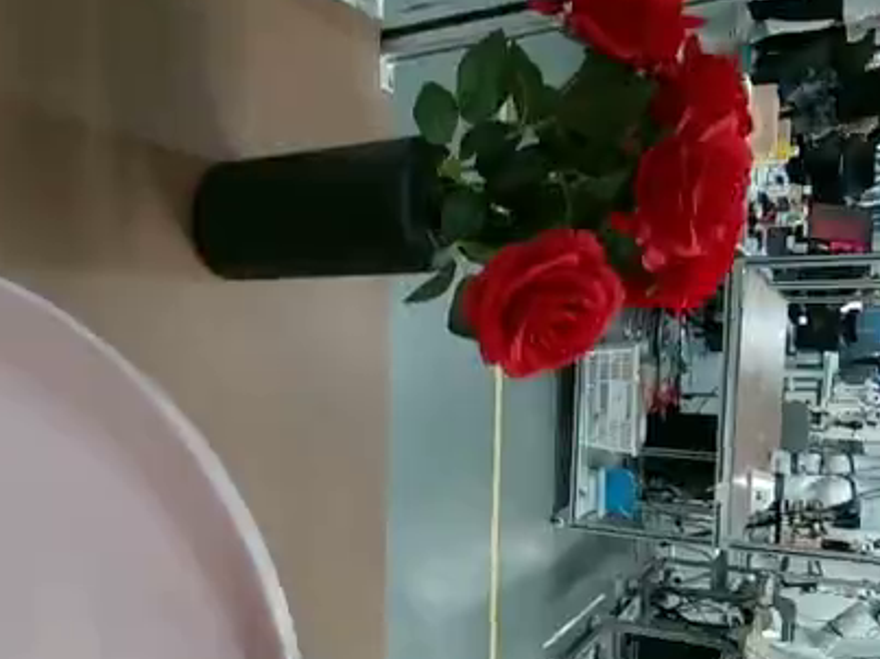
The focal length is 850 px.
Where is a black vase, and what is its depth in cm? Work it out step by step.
Pixel: (341, 210)
Opposite edges: (313, 152), (319, 276)
Apparent size = √((319 − 313)² + (276 − 152)²) = 124 px
Actual size ≈ 8.9 cm
Distance from the camera = focal length × actual size / apparent size = 850 × 8.9 / 124 = 61.0 cm
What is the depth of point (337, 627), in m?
0.858
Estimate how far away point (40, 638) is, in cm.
18.2
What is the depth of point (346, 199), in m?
0.579
